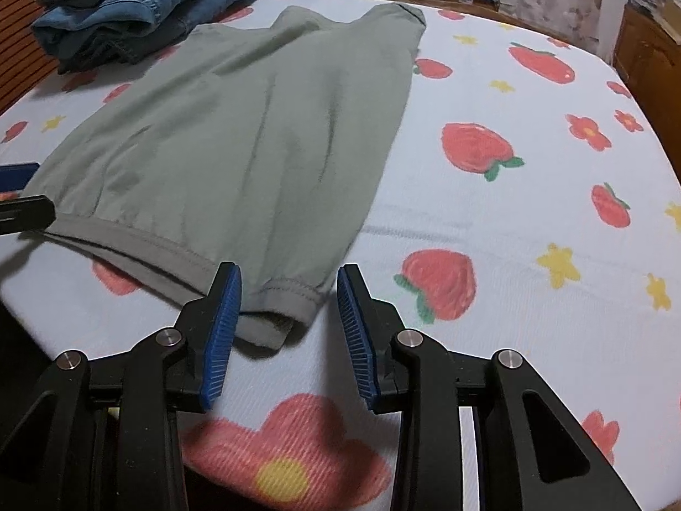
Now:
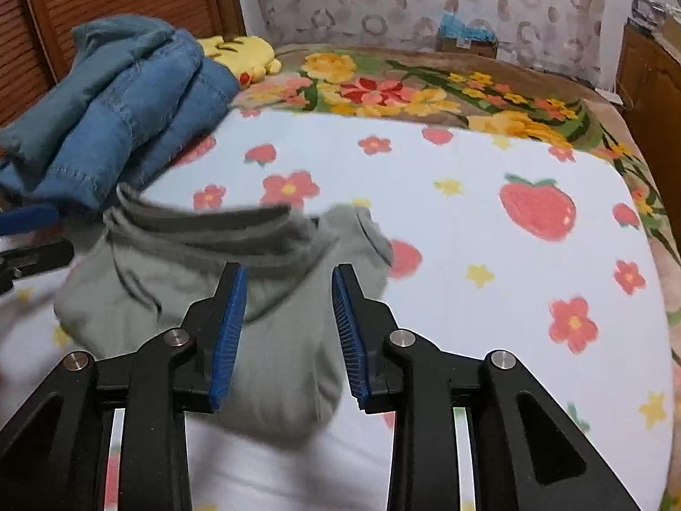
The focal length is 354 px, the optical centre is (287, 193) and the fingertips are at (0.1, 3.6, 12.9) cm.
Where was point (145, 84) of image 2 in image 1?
out of view
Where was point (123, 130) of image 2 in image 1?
out of view
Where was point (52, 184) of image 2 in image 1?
[109, 8]
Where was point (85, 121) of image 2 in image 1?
out of view
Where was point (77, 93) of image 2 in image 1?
out of view
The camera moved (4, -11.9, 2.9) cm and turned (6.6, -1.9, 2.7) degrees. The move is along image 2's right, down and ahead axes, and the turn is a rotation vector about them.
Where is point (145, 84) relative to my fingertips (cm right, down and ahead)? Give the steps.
In image 1: out of view, so can't triangulate
Estimated depth ≈ 30.4 cm
Right of the camera ≈ -13.4 cm
Down from the camera ≈ -10.4 cm
Offset = (right, down, depth) − fingertips = (-13.4, -10.4, 30.4) − (0.1, 3.6, 12.9) = (-13.5, -14.0, 17.5) cm
If I closed now, would that point be between the fingertips? no
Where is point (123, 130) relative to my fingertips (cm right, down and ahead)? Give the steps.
In image 1: out of view, so can't triangulate
Estimated depth ≈ 28.0 cm
Right of the camera ≈ -14.2 cm
Down from the camera ≈ -5.5 cm
Offset = (right, down, depth) − fingertips = (-14.2, -5.5, 28.0) − (0.1, 3.6, 12.9) = (-14.3, -9.1, 15.1) cm
If I closed now, would that point be between the fingertips? no
